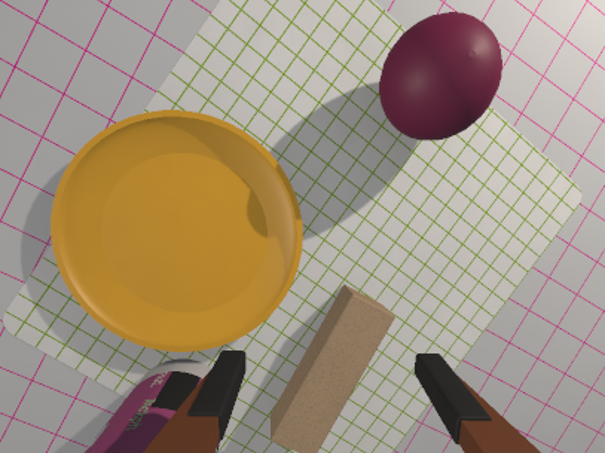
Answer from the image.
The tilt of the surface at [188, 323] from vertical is 69°.
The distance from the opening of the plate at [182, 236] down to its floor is 0.3 inches.
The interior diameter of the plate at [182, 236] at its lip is 5.0 inches.
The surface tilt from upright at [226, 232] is 90°.
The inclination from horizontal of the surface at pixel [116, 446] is 90°.
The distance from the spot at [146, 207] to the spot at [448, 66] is 6.5 inches.
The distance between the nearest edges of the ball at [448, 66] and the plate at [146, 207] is 2.4 inches.
